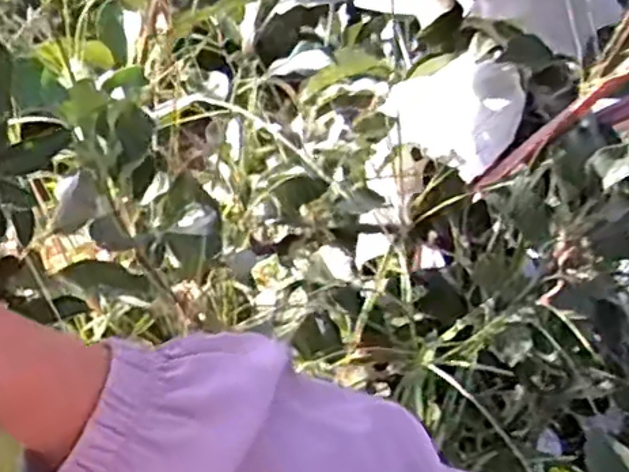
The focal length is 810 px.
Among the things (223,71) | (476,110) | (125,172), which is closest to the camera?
(125,172)

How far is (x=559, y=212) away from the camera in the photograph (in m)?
0.586

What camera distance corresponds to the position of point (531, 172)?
57.8 cm

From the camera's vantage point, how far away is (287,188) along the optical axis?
2.505 ft

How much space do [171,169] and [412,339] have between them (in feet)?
0.794

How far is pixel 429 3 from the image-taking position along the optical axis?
0.815 metres

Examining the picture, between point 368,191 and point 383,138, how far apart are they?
0.057 m

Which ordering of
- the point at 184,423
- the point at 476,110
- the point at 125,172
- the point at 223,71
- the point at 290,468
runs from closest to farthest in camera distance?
the point at 184,423 < the point at 290,468 < the point at 125,172 < the point at 476,110 < the point at 223,71

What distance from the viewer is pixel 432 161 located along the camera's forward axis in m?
0.759

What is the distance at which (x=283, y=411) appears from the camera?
33.5 centimetres

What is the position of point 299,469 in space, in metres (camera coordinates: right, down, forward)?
(-0.006, 0.096, 0.334)

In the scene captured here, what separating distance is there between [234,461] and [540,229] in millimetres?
380

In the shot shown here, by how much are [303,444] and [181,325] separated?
0.278 metres

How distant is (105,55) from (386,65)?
1.739 feet

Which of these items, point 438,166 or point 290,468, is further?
point 438,166

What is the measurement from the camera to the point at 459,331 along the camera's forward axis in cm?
66.2

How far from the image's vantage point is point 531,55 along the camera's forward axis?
0.624m

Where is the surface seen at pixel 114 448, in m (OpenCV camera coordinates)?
(-0.069, 0.073, 0.278)

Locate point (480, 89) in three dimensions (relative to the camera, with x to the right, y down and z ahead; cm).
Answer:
(14.5, -12.9, 71.8)

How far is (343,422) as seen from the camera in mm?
336

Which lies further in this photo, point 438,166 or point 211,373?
point 438,166

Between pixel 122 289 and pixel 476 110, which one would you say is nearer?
pixel 122 289
